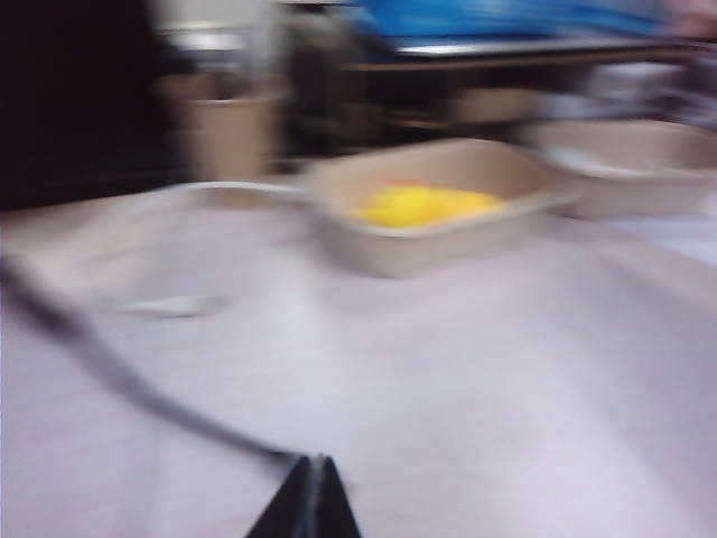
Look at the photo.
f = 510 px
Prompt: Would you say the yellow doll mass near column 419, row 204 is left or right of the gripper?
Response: Right, no doubt.

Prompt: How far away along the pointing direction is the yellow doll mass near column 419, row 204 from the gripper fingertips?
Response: Still 28 centimetres.

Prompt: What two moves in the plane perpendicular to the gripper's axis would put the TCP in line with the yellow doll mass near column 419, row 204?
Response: Go 4 centimetres to the right and 6 centimetres down.

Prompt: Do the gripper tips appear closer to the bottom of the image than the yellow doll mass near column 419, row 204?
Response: Yes.

